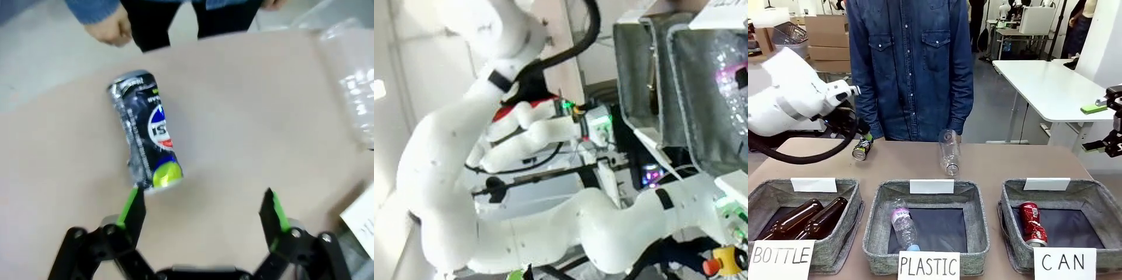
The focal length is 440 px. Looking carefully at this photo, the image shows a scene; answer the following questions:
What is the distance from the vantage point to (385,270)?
3229 mm

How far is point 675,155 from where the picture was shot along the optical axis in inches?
30.61

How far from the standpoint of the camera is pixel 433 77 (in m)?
5.61

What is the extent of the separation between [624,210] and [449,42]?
5140mm

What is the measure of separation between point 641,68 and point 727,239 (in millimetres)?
446

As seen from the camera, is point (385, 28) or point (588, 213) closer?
point (588, 213)

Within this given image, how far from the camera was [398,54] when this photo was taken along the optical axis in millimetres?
5492

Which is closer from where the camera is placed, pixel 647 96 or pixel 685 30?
pixel 685 30

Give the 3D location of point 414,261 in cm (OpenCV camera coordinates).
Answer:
(-142.0, 111.2, 390.8)

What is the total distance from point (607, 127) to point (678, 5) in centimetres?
129.5

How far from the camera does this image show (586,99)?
201.0 cm

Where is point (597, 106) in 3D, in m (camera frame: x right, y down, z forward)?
(0.167, -0.158, 2.052)

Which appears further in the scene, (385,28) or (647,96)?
(385,28)

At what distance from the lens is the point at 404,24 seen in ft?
17.84

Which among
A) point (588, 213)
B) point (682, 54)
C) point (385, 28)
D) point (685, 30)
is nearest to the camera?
point (685, 30)

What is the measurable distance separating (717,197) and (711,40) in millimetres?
438

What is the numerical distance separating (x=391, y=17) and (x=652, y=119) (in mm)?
5367

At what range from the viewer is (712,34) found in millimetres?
571

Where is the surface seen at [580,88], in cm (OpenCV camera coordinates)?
(8.4, -23.4, 198.0)

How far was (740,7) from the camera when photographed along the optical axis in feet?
1.37

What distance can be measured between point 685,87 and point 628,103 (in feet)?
1.05

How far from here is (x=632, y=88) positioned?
935 millimetres

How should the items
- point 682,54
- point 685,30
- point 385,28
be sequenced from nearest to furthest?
point 685,30
point 682,54
point 385,28
